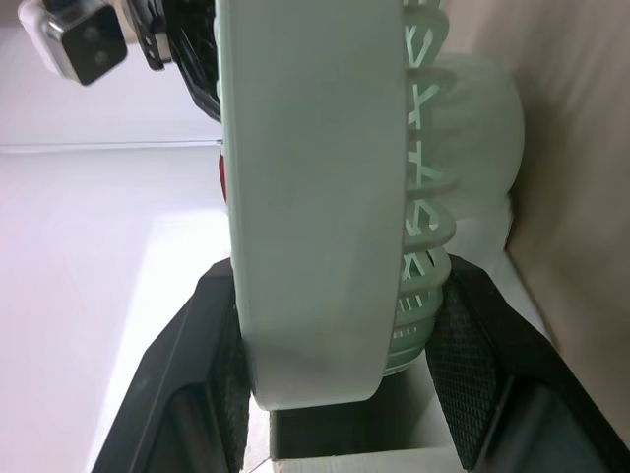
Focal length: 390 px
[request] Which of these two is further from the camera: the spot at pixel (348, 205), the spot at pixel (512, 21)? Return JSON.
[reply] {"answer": "spot at pixel (512, 21)"}
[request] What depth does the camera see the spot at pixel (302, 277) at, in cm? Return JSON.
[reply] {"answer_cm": 6.1}
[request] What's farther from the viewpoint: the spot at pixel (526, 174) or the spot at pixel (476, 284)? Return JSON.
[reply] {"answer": "spot at pixel (526, 174)"}
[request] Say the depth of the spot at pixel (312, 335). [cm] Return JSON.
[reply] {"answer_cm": 6.6}
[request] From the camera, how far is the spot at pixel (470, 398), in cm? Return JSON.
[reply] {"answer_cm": 6.7}
